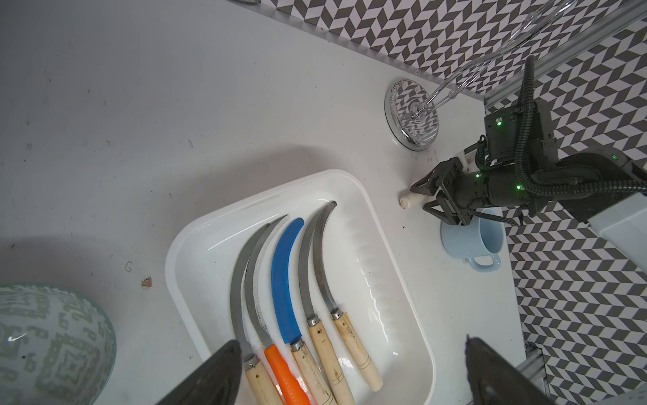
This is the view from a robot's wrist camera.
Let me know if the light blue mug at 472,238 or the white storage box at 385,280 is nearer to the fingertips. The white storage box
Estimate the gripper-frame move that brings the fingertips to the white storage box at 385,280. Right: 7.5 cm, then down: 17.0 cm, then forward: 22.3 cm
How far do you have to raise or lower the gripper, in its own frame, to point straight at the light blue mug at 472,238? Down: 14.9 cm
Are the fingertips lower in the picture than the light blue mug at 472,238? Yes
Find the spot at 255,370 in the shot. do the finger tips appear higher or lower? Higher
